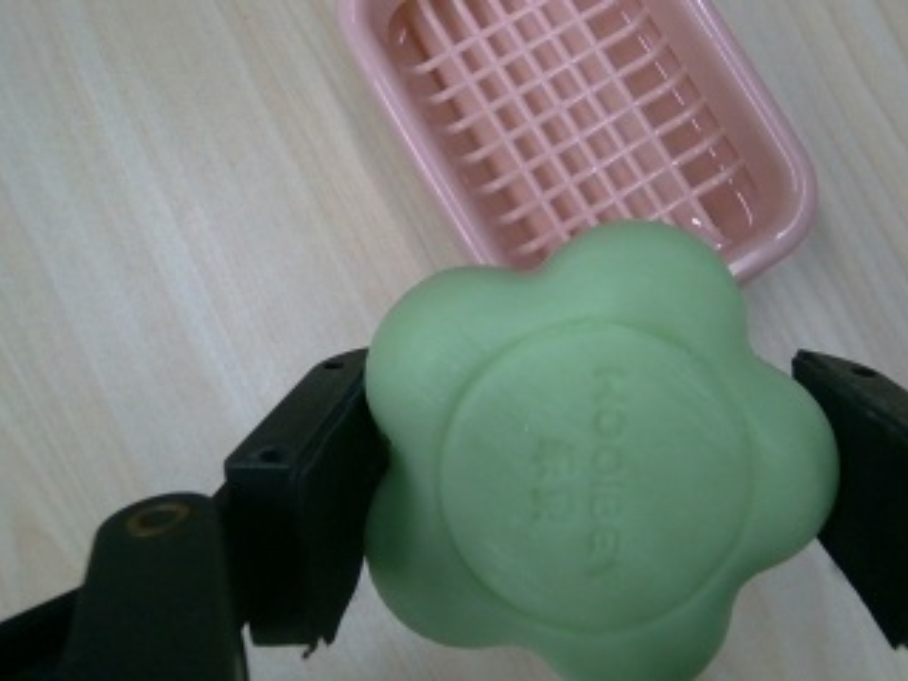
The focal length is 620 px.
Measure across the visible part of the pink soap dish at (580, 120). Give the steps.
Actual size: about 9.6 cm
Edge pixels: (404, 140), (795, 140)
Size in pixels = 795 - 404 = 391 px
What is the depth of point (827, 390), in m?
0.084
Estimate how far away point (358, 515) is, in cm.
7.6
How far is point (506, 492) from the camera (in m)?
0.067
